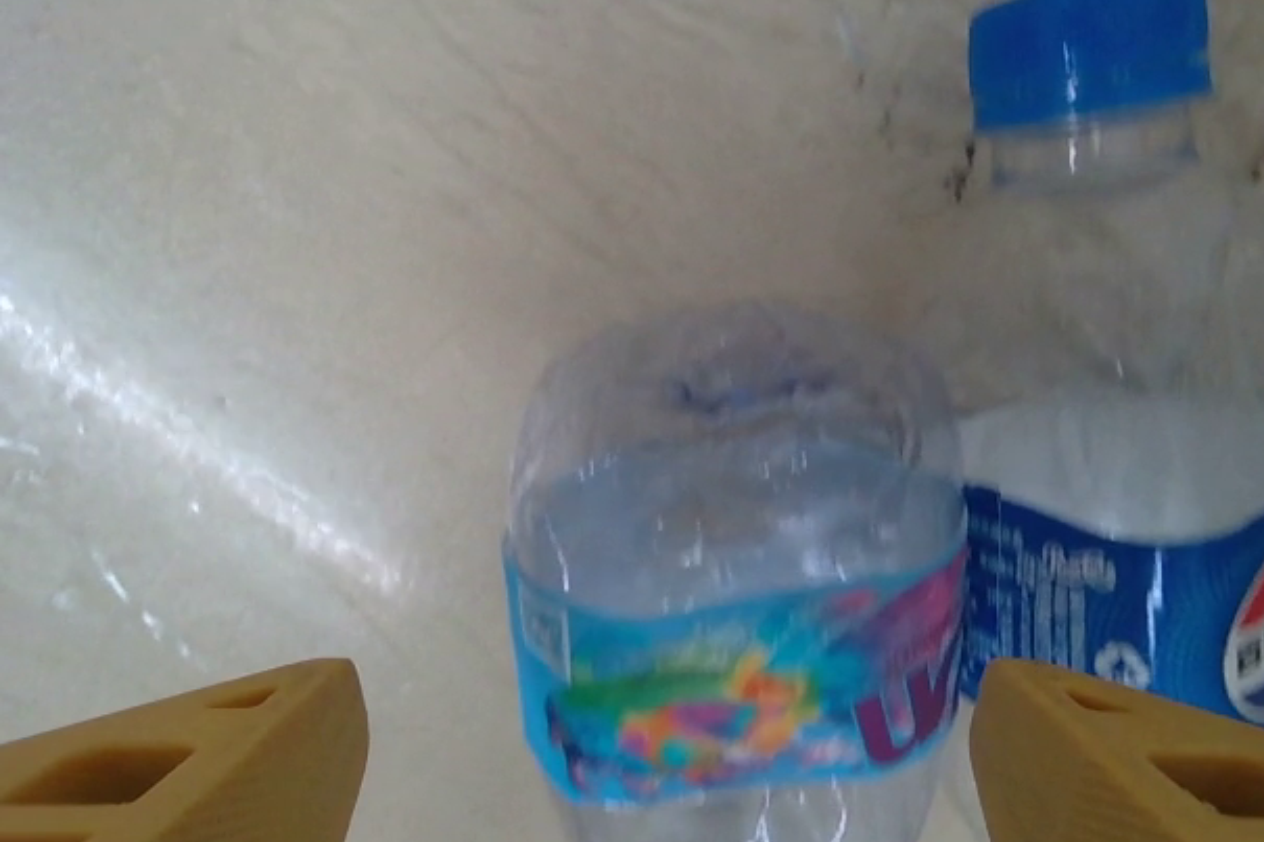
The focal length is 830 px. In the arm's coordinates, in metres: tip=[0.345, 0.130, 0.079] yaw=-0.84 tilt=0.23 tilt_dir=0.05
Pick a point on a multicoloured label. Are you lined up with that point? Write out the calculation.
Multicoloured label: at (721, 698)
Where the gripper would land: (653, 623)
Error right in the image ≈ 0.009 m
Error up in the image ≈ -0.014 m
Image right, in the arm's axes = (cos(yaw), sin(yaw)) = (cos(-0.84), sin(-0.84)) = (0.667, -0.745)
Image up, in the arm's axes = (-sin(yaw), cos(yaw)) = (0.745, 0.667)
Move = error right · image right + error up · image up = 0.009 · (0.667, -0.745) + (-0.014) · (0.745, 0.667) = (-0.004, -0.016) m
New position = tip + move = (0.345, 0.130) + (-0.004, -0.016) = (0.341, 0.114) m
Distance to move = √((-0.004)² + (-0.016)²) = 0.016 m
Lined up (within 0.02 m)? 0.016 < 0.02, so yes
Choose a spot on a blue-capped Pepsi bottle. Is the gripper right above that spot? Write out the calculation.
Blue-capped Pepsi bottle: at (1139, 533)
Where the gripper would land: (653, 623)
Error right in the image ≈ 0.065 m
Error up in the image ≈ 0.011 m
Image right, in the arm's axes = (cos(yaw), sin(yaw)) = (cos(-0.84), sin(-0.84)) = (0.667, -0.745)
Image up, in the arm's axes = (-sin(yaw), cos(yaw)) = (0.745, 0.667)
Move = error right · image right + error up · image up = 0.065 · (0.667, -0.745) + 0.011 · (0.745, 0.667) = (0.052, -0.041) m
New position = tip + move = (0.345, 0.130) + (0.052, -0.041) = (0.397, 0.089) m
Distance to move = √(0.052² + (-0.041)²) = 0.066 m
Lined up (within 0.02 m)? 0.066 ≥ 0.02, so no
